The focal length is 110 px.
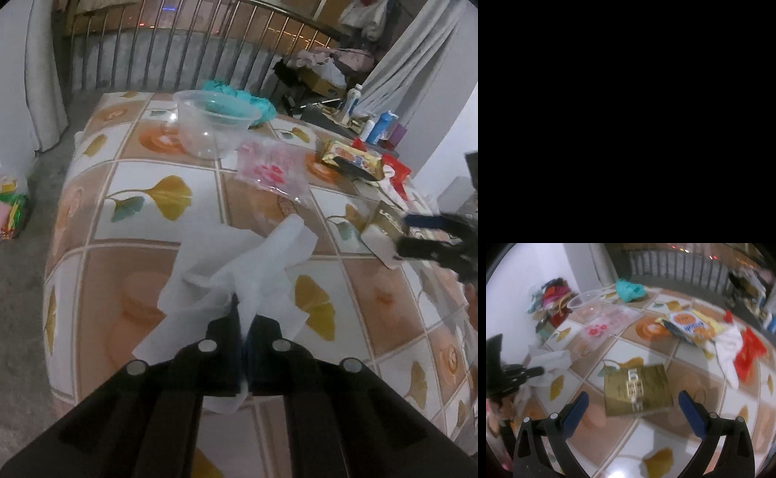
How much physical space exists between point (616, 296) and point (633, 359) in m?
0.272

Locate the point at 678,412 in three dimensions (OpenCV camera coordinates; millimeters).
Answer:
(65, 73, 140)

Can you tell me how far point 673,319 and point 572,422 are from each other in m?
0.222

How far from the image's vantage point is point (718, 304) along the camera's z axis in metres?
1.032

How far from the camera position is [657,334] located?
219 mm

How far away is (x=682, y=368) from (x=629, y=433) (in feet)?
0.432

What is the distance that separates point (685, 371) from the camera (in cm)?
17.0

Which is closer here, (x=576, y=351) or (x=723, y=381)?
(x=723, y=381)

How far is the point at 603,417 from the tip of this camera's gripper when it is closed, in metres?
0.071

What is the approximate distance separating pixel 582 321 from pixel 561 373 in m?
0.171

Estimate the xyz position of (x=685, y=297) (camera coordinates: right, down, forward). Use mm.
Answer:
(168, -213, 289)

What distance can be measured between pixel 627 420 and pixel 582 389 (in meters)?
0.096

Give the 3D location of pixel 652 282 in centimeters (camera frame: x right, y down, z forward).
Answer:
(29.6, -128.0, 143.4)

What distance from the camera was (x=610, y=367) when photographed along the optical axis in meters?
0.196

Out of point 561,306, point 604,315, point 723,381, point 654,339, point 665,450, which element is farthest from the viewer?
point 561,306

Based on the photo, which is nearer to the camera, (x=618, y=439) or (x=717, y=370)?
(x=618, y=439)

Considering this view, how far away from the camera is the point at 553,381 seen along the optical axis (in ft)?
0.635

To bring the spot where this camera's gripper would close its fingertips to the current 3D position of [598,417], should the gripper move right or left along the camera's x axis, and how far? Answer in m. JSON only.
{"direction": "left", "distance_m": 0.056}

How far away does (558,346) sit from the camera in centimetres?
24.9

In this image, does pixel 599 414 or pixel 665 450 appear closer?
pixel 665 450

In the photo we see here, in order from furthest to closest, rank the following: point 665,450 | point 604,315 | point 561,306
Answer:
point 561,306
point 604,315
point 665,450

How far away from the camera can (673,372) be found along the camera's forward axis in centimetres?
17.3

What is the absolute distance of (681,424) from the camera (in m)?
0.130

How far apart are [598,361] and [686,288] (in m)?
1.760

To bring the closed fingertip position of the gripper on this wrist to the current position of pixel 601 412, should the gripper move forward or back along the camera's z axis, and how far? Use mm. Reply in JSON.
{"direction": "forward", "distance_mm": 27}

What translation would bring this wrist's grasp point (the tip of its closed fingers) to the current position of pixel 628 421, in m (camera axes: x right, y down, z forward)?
(-0.008, 0.049, 0.015)

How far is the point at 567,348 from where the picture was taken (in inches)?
9.38
